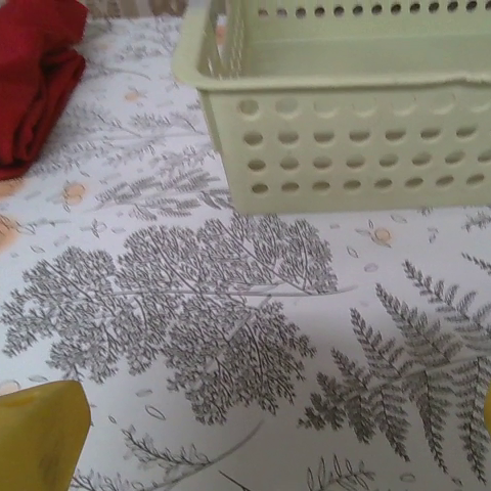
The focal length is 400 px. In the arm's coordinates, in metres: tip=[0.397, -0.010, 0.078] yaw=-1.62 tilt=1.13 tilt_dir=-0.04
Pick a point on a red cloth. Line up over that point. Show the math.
Red cloth: at (16, 67)
Going straight down, the gripper lands at: (293, 458)
Offset right in the image ≈ -0.160 m
Offset up in the image ≈ 0.207 m
Image right, in the arm's axes = (cos(yaw), sin(yaw)) = (cos(-1.62), sin(-1.62)) = (-0.049, -0.999)
Image up, in the arm's axes = (-sin(yaw), cos(yaw)) = (0.999, -0.049)
Move = offset right × image right + offset up × image up = -0.160 × (-0.049, -0.999) + 0.207 × (0.999, -0.049) = (0.215, 0.150) m
New position = tip + move = (0.397, -0.010) + (0.215, 0.150) = (0.612, 0.140) m
Length of the move = √(0.215² + 0.150²) = 0.262 m
Lined up already (within 0.02 m)? 0.262 ≥ 0.02, so no
